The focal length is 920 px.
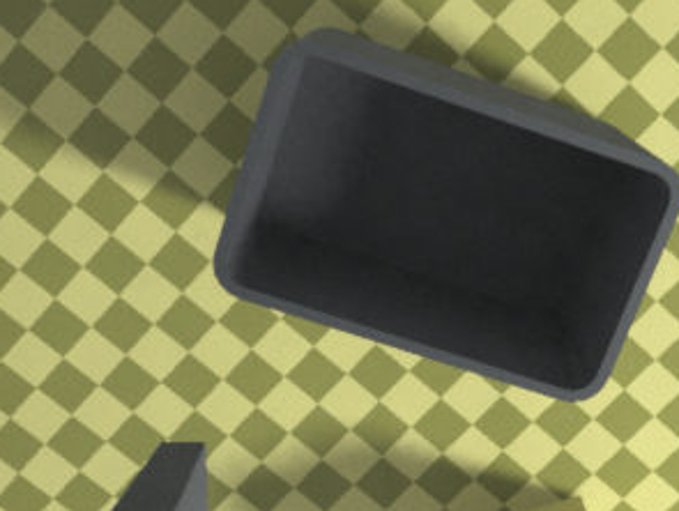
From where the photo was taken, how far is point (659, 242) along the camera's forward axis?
324 mm

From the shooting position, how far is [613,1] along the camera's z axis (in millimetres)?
383

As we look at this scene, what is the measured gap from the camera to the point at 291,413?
44.9 centimetres

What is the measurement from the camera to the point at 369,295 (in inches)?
14.63

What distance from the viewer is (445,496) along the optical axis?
457 millimetres

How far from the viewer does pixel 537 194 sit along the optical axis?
0.407m

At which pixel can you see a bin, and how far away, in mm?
[445, 215], 412 mm

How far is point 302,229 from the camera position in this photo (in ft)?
1.372

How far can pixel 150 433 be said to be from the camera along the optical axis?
456 mm
